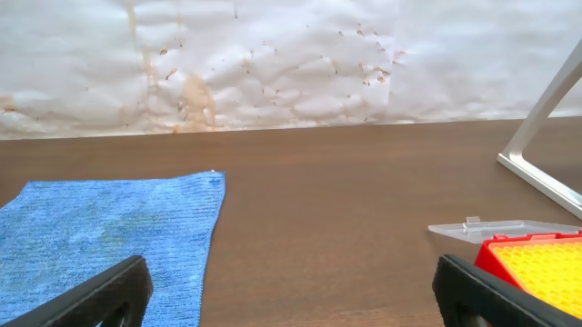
The cloth at <77, 223> is located 37.7 centimeters from the end effector's fingertips.
